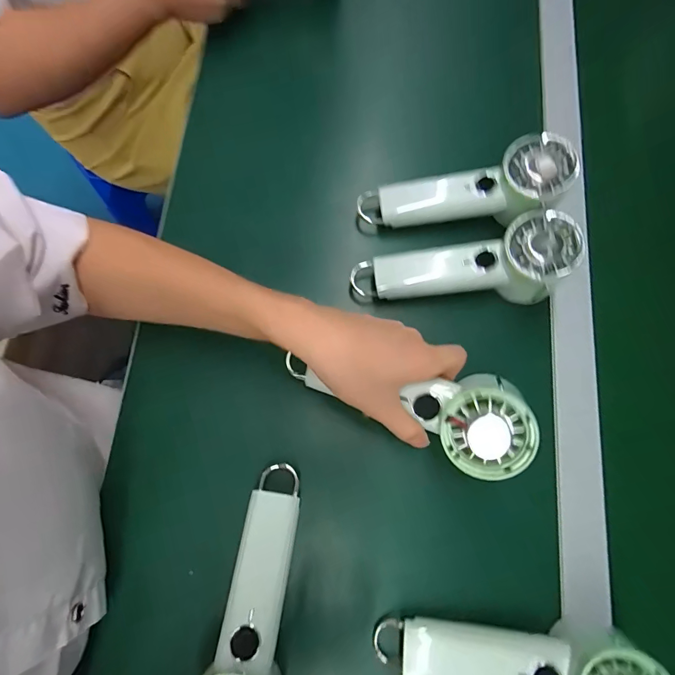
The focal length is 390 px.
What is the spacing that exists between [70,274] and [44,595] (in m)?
0.204

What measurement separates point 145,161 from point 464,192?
0.541m

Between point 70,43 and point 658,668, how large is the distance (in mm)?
746

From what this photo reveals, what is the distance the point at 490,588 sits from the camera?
1.129 ft

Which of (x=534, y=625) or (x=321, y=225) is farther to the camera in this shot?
(x=321, y=225)

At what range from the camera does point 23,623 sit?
0.702 ft

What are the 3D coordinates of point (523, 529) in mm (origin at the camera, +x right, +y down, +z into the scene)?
(170, 176, 360)

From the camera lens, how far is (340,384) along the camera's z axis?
273 millimetres

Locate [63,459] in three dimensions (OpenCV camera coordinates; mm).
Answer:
(-175, 78, 252)

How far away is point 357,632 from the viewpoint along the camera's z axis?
1.145 ft

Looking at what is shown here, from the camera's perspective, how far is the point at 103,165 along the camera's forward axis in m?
0.682

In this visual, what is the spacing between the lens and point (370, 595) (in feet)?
1.202

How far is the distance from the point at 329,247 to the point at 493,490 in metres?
0.634

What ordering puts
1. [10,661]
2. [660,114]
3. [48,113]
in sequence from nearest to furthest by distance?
[10,661], [48,113], [660,114]

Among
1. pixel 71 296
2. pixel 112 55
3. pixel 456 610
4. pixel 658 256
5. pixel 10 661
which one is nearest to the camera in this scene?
pixel 10 661

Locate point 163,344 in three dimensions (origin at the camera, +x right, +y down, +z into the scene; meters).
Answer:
(-0.166, 0.007, 0.376)

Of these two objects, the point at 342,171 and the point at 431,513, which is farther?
the point at 342,171

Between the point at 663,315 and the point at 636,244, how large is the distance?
161 millimetres

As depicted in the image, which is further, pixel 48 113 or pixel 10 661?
pixel 48 113

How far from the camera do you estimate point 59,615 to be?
24.2 cm

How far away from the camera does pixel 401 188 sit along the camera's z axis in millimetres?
386

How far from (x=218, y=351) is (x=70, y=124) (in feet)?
1.618

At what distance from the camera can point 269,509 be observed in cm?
32.0
